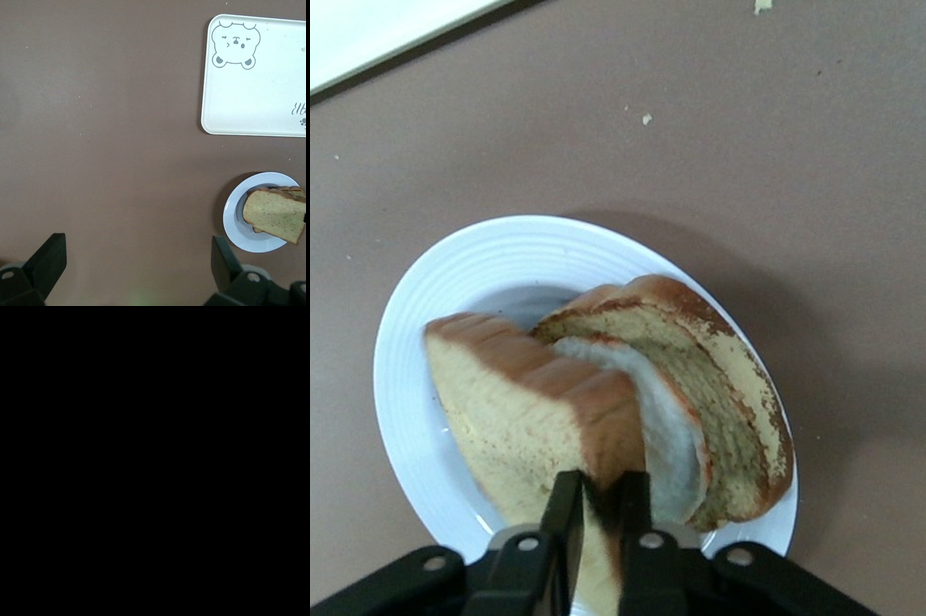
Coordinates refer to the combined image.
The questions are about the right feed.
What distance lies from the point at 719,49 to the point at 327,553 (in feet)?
1.390

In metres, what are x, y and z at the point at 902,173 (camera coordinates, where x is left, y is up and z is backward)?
(-0.101, 0.048, -0.182)

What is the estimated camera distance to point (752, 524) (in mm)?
204

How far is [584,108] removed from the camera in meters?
0.224

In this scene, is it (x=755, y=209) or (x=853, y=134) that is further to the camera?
(x=755, y=209)

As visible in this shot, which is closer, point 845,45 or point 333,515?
point 845,45

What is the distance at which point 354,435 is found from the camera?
0.343 meters

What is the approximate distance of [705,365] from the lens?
0.175m

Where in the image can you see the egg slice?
(669, 442)

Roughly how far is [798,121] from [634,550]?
0.518 feet

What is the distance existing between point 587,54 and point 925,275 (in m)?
0.158

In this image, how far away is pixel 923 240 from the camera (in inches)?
7.28

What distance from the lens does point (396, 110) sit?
0.865 ft

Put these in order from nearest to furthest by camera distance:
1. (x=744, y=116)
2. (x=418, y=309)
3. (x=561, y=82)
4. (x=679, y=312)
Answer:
(x=679, y=312) → (x=744, y=116) → (x=561, y=82) → (x=418, y=309)

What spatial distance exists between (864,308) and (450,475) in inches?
8.45

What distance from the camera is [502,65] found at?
0.234 metres

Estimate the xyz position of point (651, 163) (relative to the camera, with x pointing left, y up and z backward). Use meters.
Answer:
(-0.014, 0.060, -0.219)

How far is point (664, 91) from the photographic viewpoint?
20.9 centimetres
